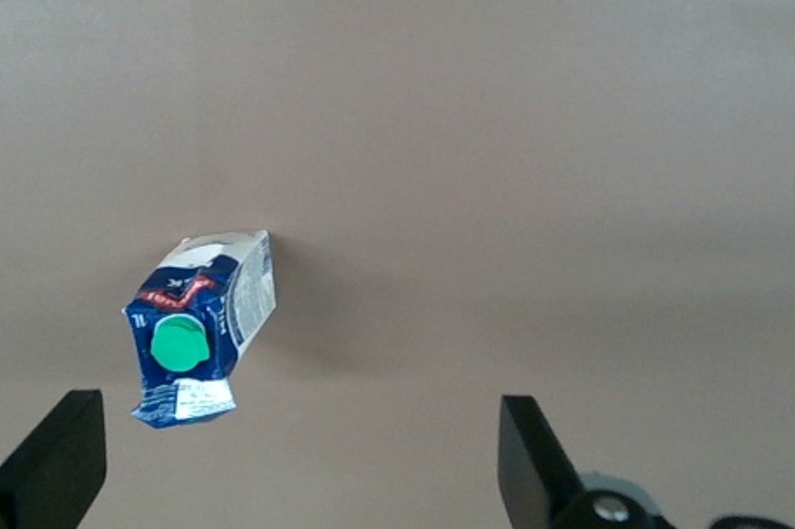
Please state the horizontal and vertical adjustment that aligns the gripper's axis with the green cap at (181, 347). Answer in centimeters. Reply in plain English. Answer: The sideways and vertical offset from the gripper's axis to the green cap at (181, 347) is 8.9 centimeters left and 7.3 centimeters down.
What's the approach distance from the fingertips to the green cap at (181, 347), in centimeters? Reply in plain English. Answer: In the gripper's forward direction, the gap from the tips to the green cap at (181, 347) measures 22.6 centimeters.
